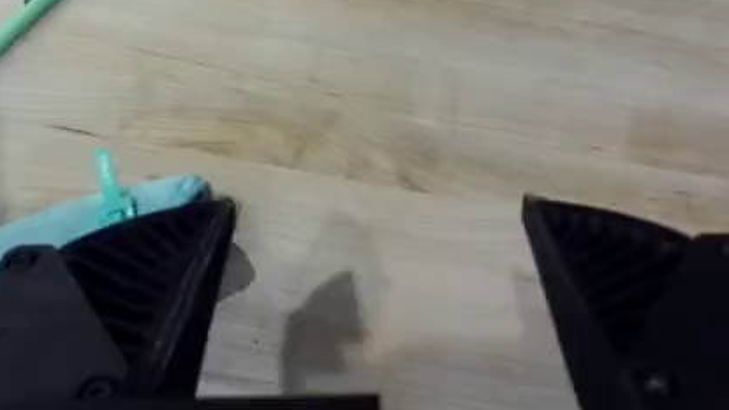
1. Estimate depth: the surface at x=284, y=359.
Looks like 389 mm.
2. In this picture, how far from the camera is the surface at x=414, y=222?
The surface at x=414, y=222 sits about 411 mm away.
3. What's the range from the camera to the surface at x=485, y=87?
435 mm.
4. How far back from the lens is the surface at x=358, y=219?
The surface at x=358, y=219 sits about 411 mm away.
